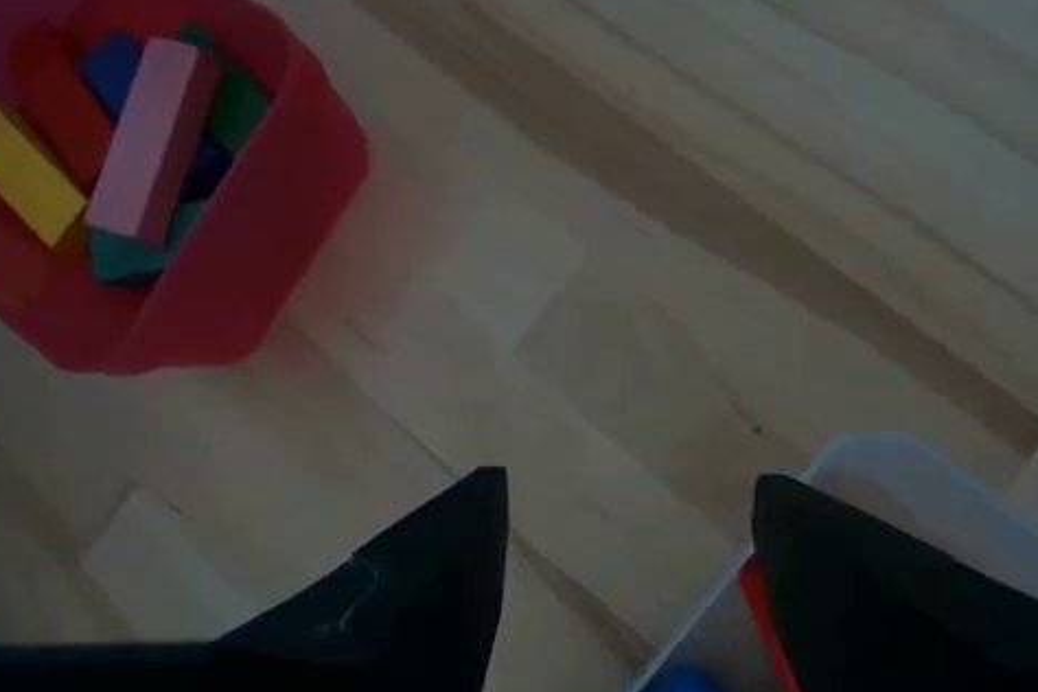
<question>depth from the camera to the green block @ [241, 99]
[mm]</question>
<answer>270 mm</answer>
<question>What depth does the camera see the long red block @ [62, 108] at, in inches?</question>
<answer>11.3 in</answer>
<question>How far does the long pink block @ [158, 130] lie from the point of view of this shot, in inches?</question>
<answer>10.2 in</answer>
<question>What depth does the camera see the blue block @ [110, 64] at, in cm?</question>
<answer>28.4 cm</answer>
